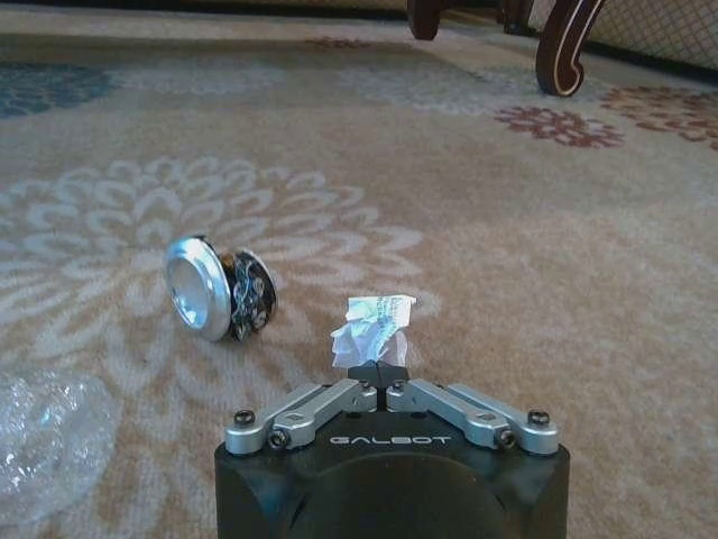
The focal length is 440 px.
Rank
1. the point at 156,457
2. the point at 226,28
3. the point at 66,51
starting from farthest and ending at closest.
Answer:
1. the point at 226,28
2. the point at 66,51
3. the point at 156,457

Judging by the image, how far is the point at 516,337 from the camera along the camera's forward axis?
304mm

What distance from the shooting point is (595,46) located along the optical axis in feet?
4.706

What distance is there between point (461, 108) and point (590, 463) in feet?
2.238

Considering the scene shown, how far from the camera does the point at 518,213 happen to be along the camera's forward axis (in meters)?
0.458

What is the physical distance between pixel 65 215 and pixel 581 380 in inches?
17.35

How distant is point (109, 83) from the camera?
76.7 cm

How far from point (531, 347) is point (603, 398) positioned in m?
0.051

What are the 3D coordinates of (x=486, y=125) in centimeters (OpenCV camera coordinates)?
(21.5, -23.7, 70.7)

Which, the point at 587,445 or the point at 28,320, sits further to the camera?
the point at 28,320

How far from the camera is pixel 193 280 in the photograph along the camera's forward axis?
0.857 ft

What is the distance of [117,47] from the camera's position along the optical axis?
1029mm

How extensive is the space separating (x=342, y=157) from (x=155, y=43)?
85.4 centimetres

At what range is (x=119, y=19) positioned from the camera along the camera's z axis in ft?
4.522

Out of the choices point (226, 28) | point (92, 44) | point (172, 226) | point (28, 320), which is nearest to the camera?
point (28, 320)

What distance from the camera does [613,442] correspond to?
0.239 meters

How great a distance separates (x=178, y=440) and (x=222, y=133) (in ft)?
1.562

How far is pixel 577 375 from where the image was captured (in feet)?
0.911

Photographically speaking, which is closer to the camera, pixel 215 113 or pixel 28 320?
pixel 28 320

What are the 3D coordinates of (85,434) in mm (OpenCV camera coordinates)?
(-136, 82, 221)

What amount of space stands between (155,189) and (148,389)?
26.8 cm

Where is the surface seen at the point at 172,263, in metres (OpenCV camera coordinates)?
(-0.111, -0.005, 0.269)

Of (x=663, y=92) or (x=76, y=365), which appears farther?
(x=663, y=92)
